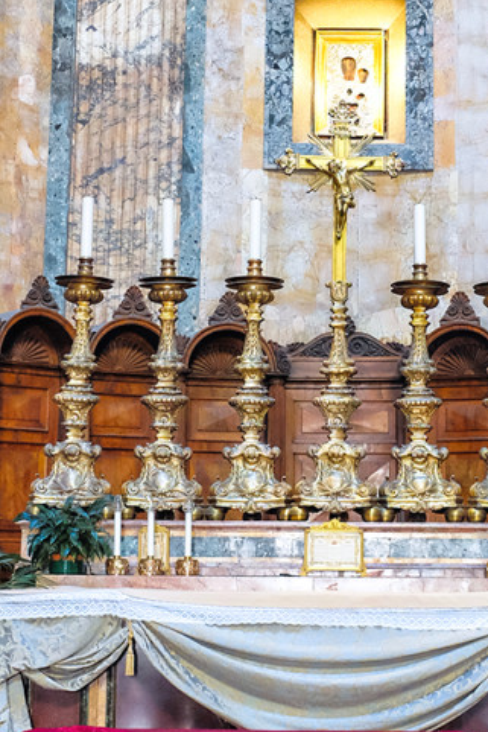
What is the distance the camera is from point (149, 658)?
707 centimetres

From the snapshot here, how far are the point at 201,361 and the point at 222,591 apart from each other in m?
5.94

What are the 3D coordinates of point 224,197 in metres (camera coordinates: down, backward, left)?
(-1.47, -14.74, 0.17)

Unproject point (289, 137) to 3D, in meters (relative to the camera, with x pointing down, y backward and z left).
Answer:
(-2.03, -14.93, -0.40)

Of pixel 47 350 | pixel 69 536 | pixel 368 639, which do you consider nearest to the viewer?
pixel 368 639

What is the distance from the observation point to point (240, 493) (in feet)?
31.2

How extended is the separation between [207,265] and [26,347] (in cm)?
194

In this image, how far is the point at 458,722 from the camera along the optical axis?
8.14 meters

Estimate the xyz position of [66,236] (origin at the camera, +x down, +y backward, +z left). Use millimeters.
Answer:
(-1088, -14258, 1488)

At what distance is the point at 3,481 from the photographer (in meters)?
13.2

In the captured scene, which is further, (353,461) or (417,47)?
(417,47)

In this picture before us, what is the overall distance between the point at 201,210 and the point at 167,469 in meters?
5.36

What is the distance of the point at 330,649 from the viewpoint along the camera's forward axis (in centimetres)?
665

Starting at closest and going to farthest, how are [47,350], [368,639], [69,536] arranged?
[368,639], [69,536], [47,350]

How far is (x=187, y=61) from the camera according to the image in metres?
14.8

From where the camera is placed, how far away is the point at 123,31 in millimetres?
14608

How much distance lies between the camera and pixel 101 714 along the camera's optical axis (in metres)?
8.07

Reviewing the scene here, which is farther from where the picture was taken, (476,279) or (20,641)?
(476,279)

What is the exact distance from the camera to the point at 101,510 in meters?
9.16

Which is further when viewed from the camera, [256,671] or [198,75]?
[198,75]

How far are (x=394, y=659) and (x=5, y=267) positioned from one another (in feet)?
26.3

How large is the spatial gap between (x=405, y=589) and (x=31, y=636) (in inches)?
76.5

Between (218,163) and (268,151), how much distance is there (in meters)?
0.46
